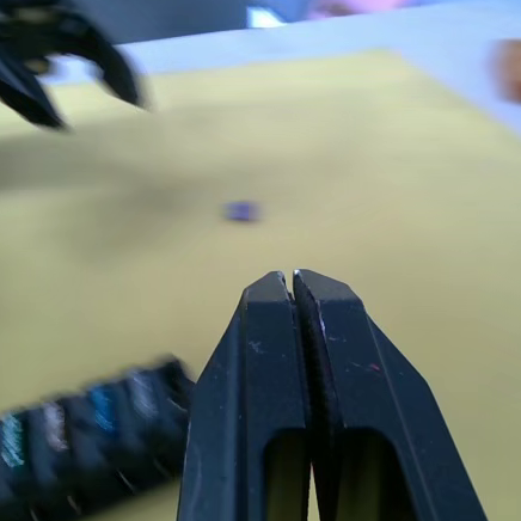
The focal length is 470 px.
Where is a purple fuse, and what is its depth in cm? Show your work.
Pixel: (239, 210)
Edges: (226, 211), (257, 211)
Size in pixels = 257 - 226 = 31 px
Actual size ≈ 2.2 cm
Distance from the camera = focal length * actual size / size in pixels = 470 * 2.2 / 31 = 33.4 cm
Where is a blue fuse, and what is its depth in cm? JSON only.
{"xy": [100, 396], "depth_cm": 19.4}
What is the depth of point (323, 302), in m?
0.076
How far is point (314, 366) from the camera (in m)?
0.071
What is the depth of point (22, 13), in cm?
30.9
